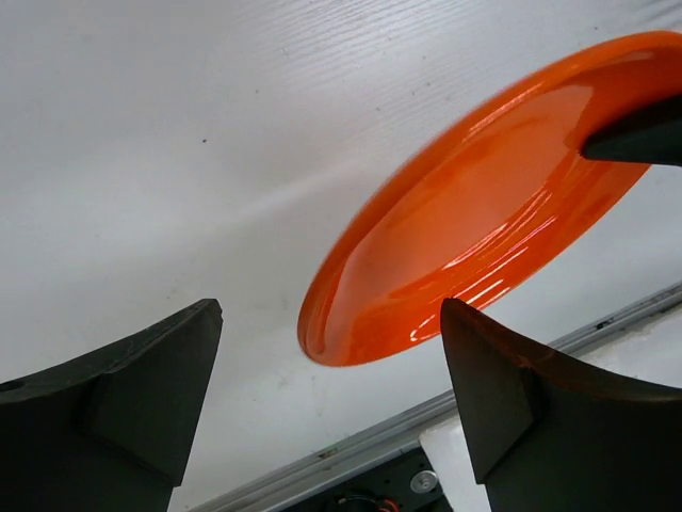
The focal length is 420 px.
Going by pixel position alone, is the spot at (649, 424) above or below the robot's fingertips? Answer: Below
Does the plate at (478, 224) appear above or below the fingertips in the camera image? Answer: Above
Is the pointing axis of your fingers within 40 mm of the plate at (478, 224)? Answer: Nope
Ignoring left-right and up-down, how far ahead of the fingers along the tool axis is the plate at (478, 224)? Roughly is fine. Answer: 4 cm
